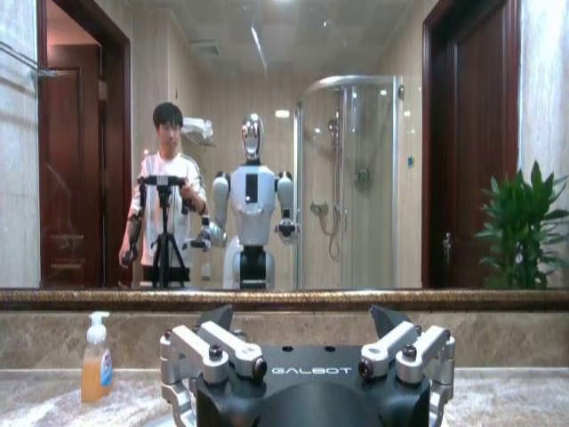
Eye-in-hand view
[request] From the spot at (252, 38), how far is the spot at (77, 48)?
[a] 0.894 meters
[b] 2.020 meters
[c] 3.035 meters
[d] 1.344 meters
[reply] d
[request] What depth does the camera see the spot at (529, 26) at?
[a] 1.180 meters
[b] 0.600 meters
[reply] a
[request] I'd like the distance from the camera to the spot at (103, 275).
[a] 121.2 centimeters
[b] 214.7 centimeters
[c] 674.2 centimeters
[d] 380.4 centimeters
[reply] b
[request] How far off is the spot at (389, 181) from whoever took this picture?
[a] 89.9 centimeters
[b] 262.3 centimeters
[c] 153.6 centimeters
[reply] b
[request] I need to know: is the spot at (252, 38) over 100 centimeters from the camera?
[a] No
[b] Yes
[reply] b
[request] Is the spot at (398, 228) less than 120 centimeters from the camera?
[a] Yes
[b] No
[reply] b
